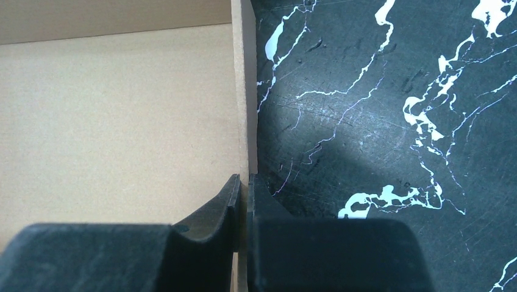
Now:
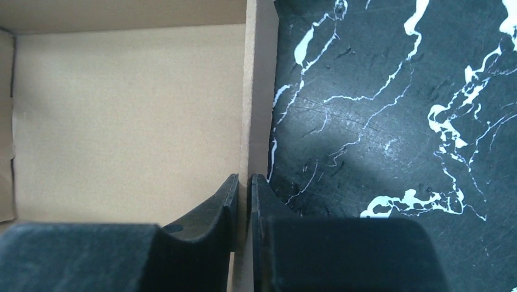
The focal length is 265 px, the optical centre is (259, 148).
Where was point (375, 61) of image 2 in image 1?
[347, 54]
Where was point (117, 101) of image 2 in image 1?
[87, 104]
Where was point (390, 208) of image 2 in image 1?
[368, 205]
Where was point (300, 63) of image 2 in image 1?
[271, 59]
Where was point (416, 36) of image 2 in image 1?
[388, 26]
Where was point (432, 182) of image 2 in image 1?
[410, 176]
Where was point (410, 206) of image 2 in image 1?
[388, 202]
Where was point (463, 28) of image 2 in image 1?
[435, 17]
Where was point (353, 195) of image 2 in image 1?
[330, 193]
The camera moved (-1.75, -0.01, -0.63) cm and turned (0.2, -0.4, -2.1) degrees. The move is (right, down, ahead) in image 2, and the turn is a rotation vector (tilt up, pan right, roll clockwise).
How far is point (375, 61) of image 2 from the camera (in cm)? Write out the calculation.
In image 1: (347, 54)
Lens distortion: small
With the camera's turn undone = (347, 54) rotated by (-0.2, 0.4, 2.1) degrees = (352, 58)
Shift in x = 352 - 375 = -23 px
Pixels from centre = 352 - 259 = 93 px
Depth = (focal length · move right - pixels from centre · move ahead) / shift = (265 · (-1.75) - 93 · (-0.63)) / (-23) = (-463.75 - (-58.59)) / (-23) = -405.16 / (-23) = 17.6 cm
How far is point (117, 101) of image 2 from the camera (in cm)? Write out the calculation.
In image 1: (87, 104)
Lens distortion: small
With the camera's turn undone = (87, 104) rotated by (-0.2, 0.4, 2.1) degrees = (91, 99)
Shift in x = 91 - 117 = -26 px
Pixels from centre = 91 - 259 = -168 px
Depth = (focal length · move right - pixels from centre · move ahead) / shift = (265 · (-1.75) - (-168) · (-0.63)) / (-26) = (-463.75 - 105.84) / (-26) = -569.59 / (-26) = 21.9 cm
